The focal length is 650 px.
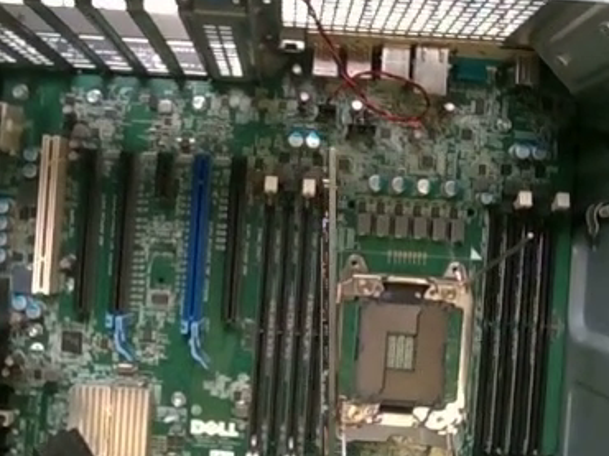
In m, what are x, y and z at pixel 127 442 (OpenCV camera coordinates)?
(-0.097, 0.117, 0.349)

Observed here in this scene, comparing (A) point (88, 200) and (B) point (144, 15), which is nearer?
(B) point (144, 15)

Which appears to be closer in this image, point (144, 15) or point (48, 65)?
point (144, 15)

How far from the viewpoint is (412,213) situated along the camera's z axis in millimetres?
365

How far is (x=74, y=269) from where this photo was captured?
349mm

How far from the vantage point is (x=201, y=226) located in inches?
13.86

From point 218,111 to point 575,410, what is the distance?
0.254 m

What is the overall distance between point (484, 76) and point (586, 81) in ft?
0.226

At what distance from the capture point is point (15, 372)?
354 millimetres

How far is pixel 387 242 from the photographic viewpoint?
1.192 ft

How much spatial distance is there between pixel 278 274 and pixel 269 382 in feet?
0.198

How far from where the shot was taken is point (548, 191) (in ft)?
1.203

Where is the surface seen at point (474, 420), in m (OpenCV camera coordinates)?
(0.095, 0.107, 0.362)

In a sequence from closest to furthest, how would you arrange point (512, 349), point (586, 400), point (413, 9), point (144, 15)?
point (144, 15) < point (413, 9) < point (586, 400) < point (512, 349)

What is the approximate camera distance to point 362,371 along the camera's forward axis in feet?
1.181

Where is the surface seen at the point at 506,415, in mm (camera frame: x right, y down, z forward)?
(112, 104, 362)

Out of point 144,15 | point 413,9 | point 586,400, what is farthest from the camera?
point 586,400

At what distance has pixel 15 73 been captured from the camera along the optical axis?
358 mm

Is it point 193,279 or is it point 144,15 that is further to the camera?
point 193,279

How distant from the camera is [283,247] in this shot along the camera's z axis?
36.0 cm

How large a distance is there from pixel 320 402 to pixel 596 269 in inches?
6.49

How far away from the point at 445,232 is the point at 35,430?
254mm

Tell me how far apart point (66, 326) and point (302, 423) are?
0.142 metres
